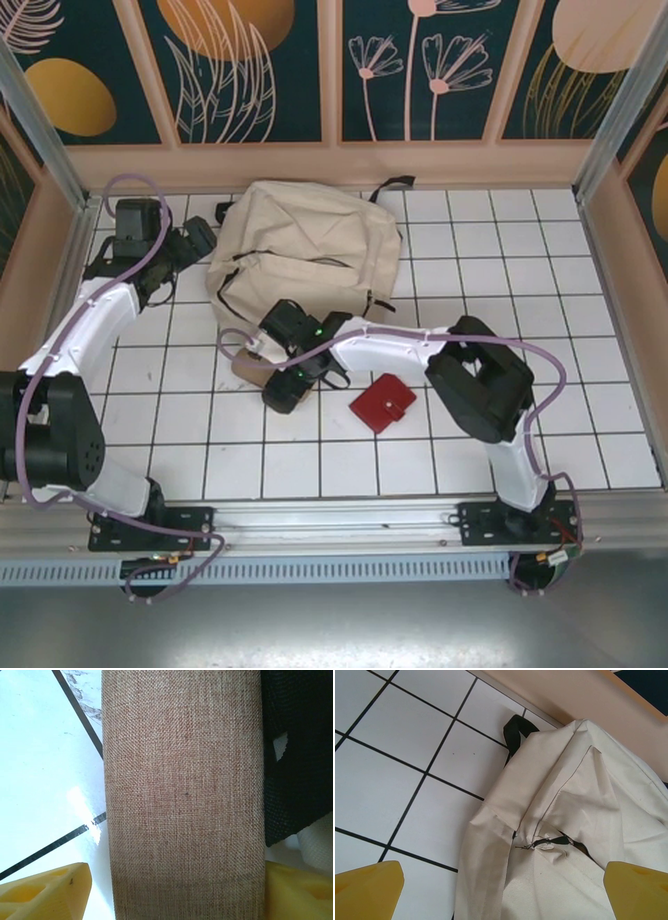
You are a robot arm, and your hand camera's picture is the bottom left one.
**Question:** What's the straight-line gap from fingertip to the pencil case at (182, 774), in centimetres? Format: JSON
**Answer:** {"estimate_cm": 4.7}

